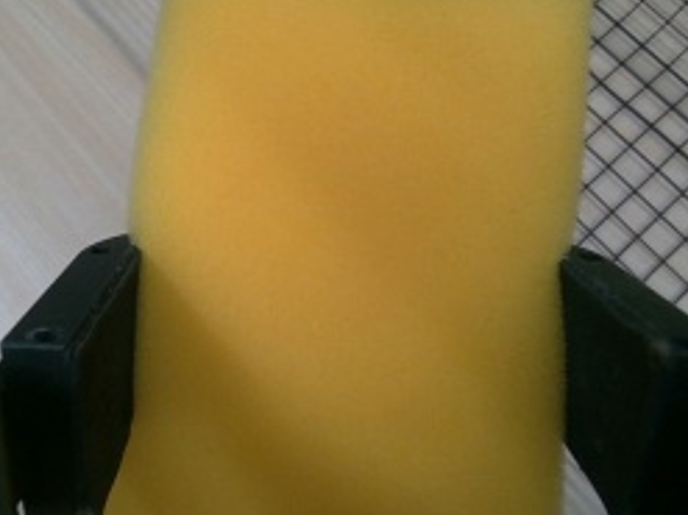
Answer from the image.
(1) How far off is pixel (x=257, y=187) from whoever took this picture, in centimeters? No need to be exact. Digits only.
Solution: 8
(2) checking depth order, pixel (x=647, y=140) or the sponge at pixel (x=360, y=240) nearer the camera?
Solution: sponge at pixel (x=360, y=240)
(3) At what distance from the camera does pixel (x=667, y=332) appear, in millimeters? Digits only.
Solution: 70
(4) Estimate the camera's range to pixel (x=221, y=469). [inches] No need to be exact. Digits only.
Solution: 3
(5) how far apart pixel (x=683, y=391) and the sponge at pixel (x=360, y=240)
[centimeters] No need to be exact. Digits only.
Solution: 4
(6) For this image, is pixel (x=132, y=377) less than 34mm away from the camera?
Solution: no
